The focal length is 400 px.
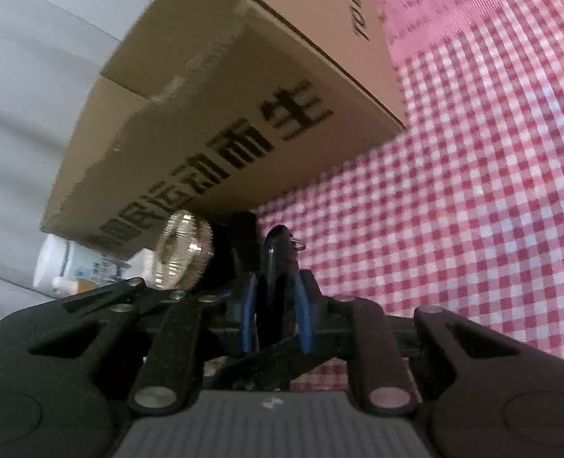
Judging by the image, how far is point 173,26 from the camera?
38.5cm

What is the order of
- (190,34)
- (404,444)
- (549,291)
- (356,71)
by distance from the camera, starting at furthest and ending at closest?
1. (190,34)
2. (356,71)
3. (549,291)
4. (404,444)

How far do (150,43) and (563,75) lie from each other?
0.42 metres

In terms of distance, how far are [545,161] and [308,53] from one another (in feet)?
0.36

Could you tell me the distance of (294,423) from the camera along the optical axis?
0.06 metres

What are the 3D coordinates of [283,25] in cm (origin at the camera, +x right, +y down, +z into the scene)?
(0.1, -8.6, 15.2)

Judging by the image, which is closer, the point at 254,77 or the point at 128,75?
the point at 254,77

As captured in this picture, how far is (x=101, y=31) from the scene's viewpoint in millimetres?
1363

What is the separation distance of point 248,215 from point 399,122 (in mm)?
121

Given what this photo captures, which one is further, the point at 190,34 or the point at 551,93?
the point at 190,34

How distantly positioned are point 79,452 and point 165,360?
2.8 cm

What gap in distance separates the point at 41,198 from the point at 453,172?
135.7 centimetres

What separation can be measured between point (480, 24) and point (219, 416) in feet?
0.69

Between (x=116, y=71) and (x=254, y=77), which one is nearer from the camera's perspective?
(x=254, y=77)

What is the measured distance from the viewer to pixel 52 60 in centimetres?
121.9

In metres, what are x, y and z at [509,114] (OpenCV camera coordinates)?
(0.096, -0.046, 0.142)

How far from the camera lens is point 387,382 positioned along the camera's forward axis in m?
0.07

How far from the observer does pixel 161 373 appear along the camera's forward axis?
0.07 m

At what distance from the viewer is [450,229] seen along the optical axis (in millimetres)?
149

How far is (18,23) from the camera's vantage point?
1.11m

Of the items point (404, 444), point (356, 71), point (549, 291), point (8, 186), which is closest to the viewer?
point (404, 444)

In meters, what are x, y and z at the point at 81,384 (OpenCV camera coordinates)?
(-0.034, 0.027, 0.058)

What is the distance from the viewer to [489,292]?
0.13 meters
